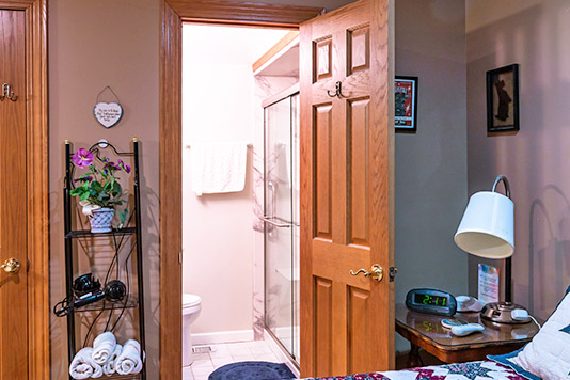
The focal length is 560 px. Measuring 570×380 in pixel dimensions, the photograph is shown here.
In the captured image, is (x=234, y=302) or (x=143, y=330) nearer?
(x=143, y=330)

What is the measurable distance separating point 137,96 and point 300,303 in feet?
4.68

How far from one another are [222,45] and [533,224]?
8.31ft

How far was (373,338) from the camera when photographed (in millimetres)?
2616

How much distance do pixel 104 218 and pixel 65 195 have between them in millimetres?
214

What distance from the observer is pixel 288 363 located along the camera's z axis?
407cm

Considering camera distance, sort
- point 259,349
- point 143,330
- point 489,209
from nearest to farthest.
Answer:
point 489,209 → point 143,330 → point 259,349

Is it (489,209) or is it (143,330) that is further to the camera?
(143,330)

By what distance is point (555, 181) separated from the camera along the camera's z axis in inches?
102

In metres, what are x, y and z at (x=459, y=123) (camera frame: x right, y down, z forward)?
(0.99, -0.38, 3.24)

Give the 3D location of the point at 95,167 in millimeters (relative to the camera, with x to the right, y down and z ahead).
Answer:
(-948, -114, 2747)

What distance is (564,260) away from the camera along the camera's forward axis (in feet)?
8.32

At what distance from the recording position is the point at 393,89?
8.23 ft

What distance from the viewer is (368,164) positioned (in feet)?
8.66

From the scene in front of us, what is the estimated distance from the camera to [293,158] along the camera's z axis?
13.4ft

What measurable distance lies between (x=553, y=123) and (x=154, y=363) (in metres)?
2.25

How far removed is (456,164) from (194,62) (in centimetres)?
238

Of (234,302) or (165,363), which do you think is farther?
(234,302)

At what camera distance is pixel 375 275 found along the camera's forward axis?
258 centimetres

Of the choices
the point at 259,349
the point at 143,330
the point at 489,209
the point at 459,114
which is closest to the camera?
the point at 489,209

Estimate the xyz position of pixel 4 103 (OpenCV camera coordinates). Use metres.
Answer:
(-1.35, -0.42, 2.64)

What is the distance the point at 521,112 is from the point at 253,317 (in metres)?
2.84

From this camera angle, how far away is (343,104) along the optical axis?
280 centimetres
